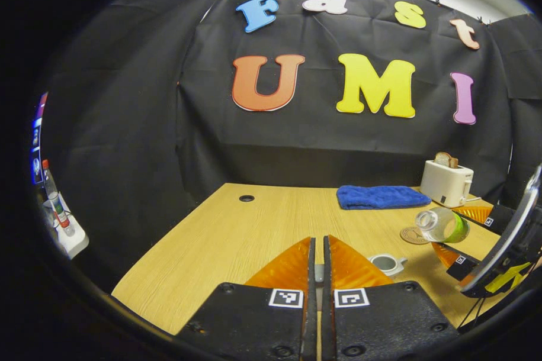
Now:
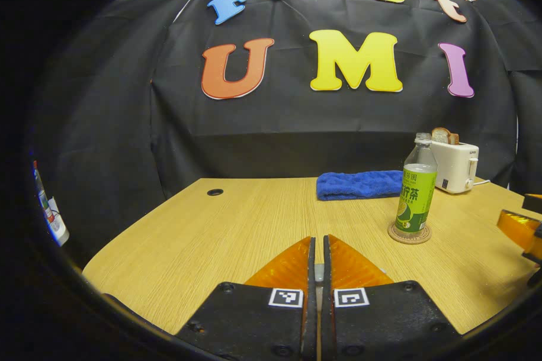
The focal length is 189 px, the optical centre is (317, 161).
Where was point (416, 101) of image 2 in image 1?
[425, 127]
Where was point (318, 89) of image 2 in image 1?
[343, 111]
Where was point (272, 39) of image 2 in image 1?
[303, 57]
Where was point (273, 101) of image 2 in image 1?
[302, 118]
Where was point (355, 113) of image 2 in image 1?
[373, 135]
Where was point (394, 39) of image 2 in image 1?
[412, 67]
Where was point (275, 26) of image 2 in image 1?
[305, 42]
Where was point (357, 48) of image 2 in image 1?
[380, 75]
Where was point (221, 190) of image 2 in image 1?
[252, 197]
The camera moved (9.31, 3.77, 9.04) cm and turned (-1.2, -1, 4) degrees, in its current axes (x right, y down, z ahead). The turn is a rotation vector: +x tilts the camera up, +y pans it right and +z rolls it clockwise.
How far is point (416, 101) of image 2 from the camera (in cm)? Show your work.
Same point in image 1: (425, 127)
Lens distortion: too large to triangulate
Estimated depth ≈ 60.2 cm
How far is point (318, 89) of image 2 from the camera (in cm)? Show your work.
Same point in image 1: (343, 111)
Lens distortion: too large to triangulate
Estimated depth ≈ 61.3 cm
